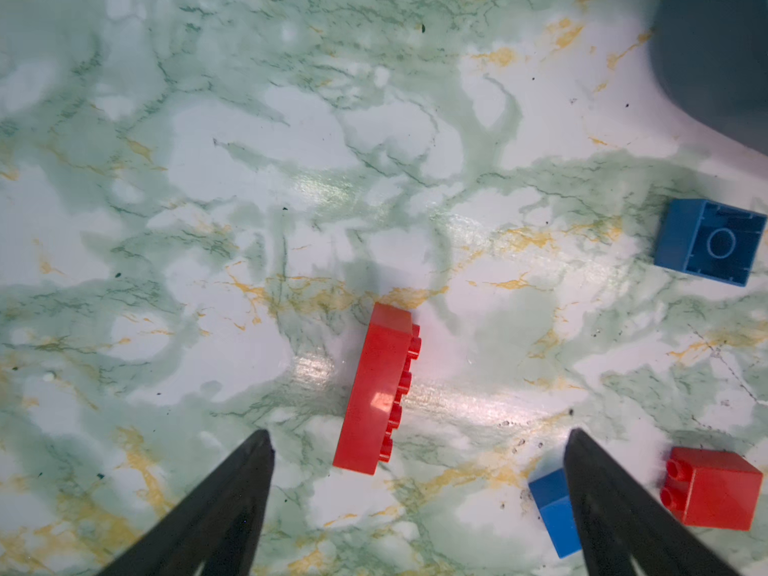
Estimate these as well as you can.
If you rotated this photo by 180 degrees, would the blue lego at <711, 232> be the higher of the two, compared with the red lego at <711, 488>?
No.
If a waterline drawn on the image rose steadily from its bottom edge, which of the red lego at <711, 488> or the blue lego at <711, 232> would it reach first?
The red lego.
